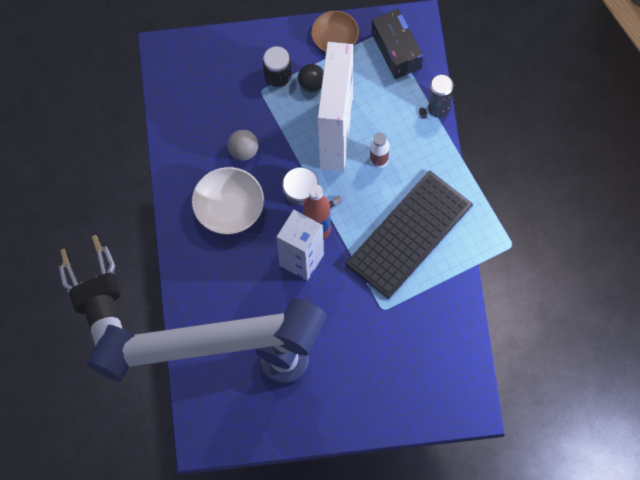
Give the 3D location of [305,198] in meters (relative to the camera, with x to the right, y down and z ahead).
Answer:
(-0.033, -0.095, 4.273)

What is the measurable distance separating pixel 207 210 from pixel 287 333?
58.2 cm

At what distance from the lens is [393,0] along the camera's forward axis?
5369mm

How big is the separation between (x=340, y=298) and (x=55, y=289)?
1145 mm

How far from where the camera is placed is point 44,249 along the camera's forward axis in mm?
5119

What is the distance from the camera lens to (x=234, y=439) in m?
4.116

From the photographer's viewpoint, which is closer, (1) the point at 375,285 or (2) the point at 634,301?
(1) the point at 375,285

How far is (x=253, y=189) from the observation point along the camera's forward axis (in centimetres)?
430.1

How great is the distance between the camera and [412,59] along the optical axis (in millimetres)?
4351

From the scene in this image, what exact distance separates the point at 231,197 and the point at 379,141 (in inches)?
14.65

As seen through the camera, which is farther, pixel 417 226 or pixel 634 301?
pixel 634 301

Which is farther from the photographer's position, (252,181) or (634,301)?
(634,301)

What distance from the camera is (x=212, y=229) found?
13.959 ft

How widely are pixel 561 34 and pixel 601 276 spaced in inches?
28.95

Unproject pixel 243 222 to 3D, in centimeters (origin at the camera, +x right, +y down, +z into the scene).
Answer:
(-17.5, -4.0, 428.5)

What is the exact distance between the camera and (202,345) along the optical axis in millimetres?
3856

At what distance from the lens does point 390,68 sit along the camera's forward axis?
4.407 metres
